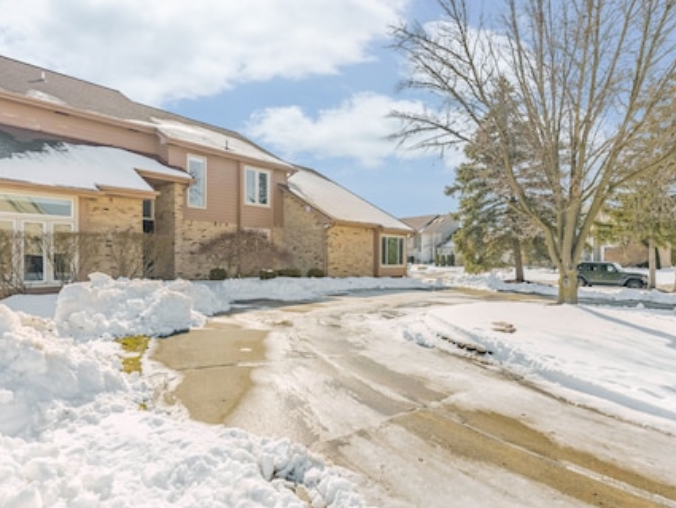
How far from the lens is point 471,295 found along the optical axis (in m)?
16.4

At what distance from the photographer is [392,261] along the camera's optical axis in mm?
23265

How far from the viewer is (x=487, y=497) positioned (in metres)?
2.91

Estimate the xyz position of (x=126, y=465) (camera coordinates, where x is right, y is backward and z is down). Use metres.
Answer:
(-1.45, -2.80, 1.44)

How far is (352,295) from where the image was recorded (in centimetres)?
1503

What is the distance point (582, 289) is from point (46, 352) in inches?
855

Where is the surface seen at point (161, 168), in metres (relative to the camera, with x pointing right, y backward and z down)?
(-6.50, -15.36, -3.13)

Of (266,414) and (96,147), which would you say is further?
(96,147)

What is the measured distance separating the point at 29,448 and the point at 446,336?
622 cm

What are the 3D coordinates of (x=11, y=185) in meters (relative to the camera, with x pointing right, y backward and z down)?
(-8.11, -10.26, -1.69)

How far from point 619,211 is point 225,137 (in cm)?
1923

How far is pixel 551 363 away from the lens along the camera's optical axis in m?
5.82

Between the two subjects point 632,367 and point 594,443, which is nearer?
point 594,443

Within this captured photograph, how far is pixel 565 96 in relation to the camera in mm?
9951

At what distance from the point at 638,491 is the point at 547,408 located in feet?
5.09

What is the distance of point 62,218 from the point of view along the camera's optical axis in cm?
1131

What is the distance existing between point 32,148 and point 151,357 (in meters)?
10.1

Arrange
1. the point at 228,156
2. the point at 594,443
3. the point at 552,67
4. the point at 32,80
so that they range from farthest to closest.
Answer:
the point at 228,156, the point at 32,80, the point at 552,67, the point at 594,443

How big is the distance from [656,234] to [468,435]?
2199cm

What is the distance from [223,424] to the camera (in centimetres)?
375

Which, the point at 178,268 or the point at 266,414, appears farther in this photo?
the point at 178,268

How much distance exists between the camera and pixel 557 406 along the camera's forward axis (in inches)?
185

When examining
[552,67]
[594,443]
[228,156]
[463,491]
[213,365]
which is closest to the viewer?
[463,491]
